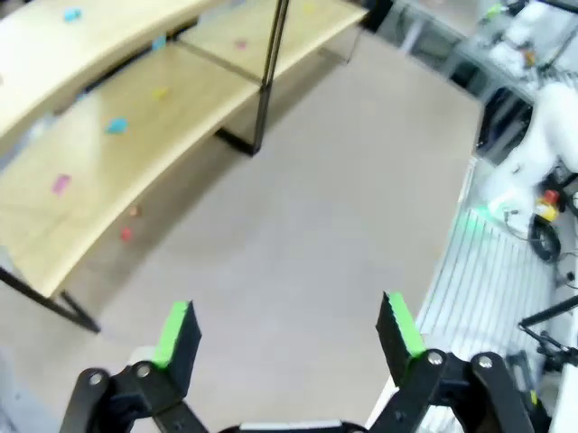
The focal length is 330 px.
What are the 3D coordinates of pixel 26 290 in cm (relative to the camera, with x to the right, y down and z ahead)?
(-24.1, 6.3, 22.5)

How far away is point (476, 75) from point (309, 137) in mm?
2060

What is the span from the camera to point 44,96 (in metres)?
0.157

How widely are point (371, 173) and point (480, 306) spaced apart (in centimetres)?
43.6

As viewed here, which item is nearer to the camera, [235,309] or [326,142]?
[235,309]

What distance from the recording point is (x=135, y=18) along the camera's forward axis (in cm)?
20.2

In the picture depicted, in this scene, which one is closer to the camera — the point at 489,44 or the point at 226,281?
the point at 226,281

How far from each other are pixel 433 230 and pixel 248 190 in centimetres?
35.4

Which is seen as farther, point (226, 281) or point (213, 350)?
point (226, 281)

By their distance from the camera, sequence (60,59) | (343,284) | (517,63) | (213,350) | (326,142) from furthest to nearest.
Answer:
(517,63) → (326,142) → (343,284) → (213,350) → (60,59)

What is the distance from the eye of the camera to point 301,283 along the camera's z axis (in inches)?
19.43

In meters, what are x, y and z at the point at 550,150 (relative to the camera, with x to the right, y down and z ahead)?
(0.659, -0.181, 0.632)

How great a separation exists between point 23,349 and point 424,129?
0.915 meters

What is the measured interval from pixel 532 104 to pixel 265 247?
1.781 m

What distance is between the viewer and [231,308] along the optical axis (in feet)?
1.492

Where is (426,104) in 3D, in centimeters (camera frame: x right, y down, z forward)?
(35.8, -30.9, 77.7)

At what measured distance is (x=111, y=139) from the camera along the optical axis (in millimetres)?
359

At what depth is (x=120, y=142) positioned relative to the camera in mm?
360

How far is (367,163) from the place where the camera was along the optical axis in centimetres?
63.3

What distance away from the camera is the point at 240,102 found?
424 millimetres

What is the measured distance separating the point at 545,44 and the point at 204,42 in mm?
2832

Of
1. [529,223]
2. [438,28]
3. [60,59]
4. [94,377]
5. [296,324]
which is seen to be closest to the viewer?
[94,377]

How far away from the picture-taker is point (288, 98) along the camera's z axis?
67.8 centimetres
